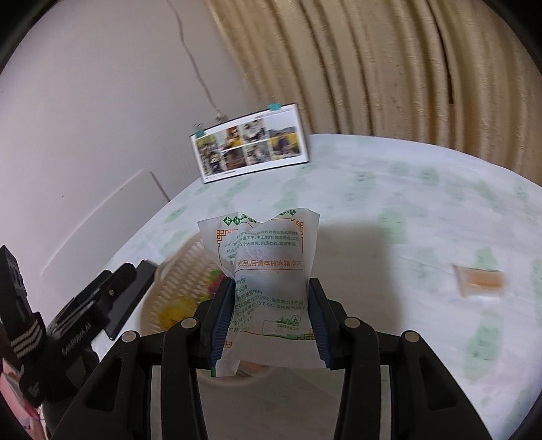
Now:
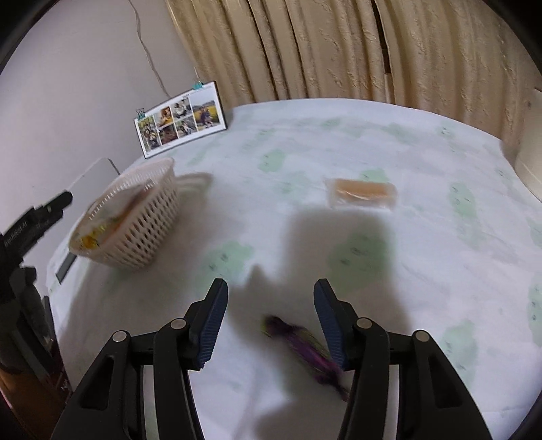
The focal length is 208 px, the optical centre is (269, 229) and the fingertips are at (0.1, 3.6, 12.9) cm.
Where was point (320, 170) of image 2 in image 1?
[444, 248]
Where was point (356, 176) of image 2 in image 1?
[474, 258]
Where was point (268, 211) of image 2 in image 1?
[413, 301]
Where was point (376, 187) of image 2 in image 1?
[495, 279]
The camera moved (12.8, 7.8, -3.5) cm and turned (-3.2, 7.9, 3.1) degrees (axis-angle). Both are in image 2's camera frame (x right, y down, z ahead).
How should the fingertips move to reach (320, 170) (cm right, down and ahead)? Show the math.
Same point in image 1: (444, 248)
Lens distortion: too large to triangulate
Estimated depth ≈ 25.8 cm
Right of the camera ≈ 6.6 cm
Down from the camera ≈ -7.7 cm
From the fingertips = (right, down, depth) − fingertips = (6.6, -7.7, 25.8) − (0.1, 3.6, 12.9) = (6.5, -11.3, 12.9) cm
Is that point where the fingertips would close? no
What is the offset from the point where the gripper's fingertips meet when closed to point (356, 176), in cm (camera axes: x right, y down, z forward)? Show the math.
Same point in image 1: (474, 258)
Lens distortion: too large to triangulate
Estimated depth ≈ 23.2 cm
Right of the camera ≈ 10.7 cm
Down from the camera ≈ -6.4 cm
From the fingertips = (right, down, depth) − fingertips = (10.7, -6.4, 23.2) − (0.1, 3.6, 12.9) = (10.6, -10.0, 10.3) cm
Is that point where the fingertips would close? no
